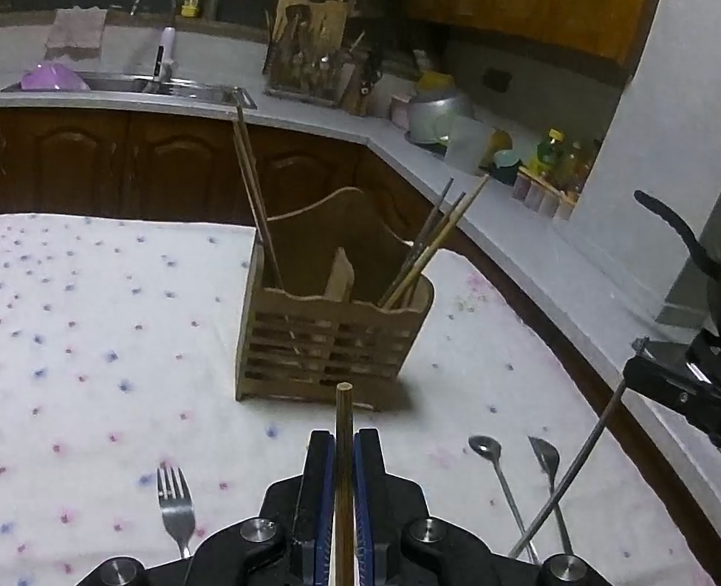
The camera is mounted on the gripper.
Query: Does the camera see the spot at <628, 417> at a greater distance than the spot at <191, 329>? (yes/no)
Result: Yes.
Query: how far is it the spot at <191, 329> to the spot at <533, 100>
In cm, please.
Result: 148.9 cm.
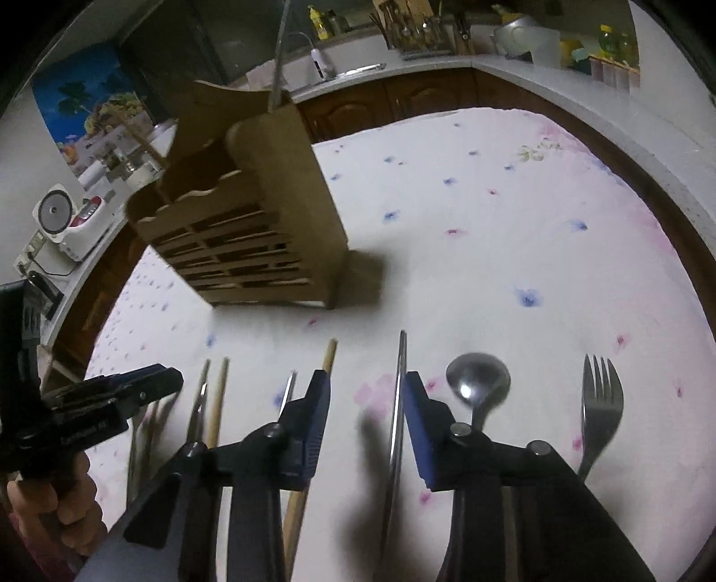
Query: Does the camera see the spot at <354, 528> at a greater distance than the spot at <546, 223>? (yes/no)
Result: No.
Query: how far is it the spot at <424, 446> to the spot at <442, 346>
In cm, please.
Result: 8.5 cm.
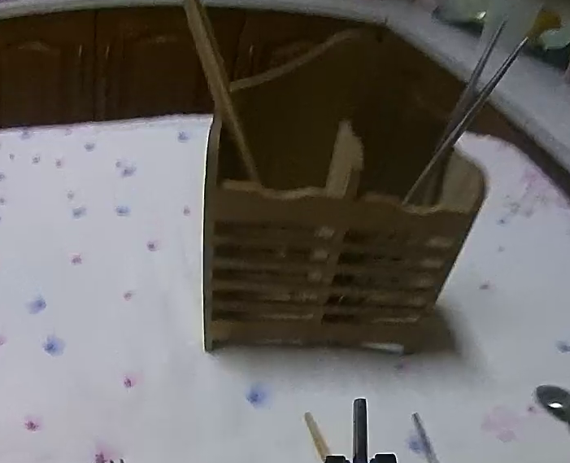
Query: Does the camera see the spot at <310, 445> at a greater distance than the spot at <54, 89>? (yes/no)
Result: No.
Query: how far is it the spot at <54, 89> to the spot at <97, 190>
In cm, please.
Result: 90.3 cm.
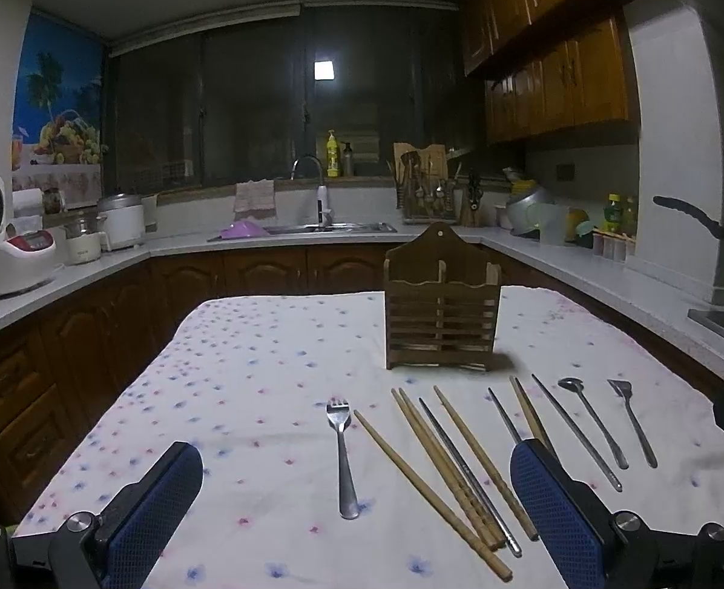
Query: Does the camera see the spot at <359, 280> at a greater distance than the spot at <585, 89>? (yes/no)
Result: Yes.
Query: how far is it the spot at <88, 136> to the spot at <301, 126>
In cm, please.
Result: 136.3 cm.
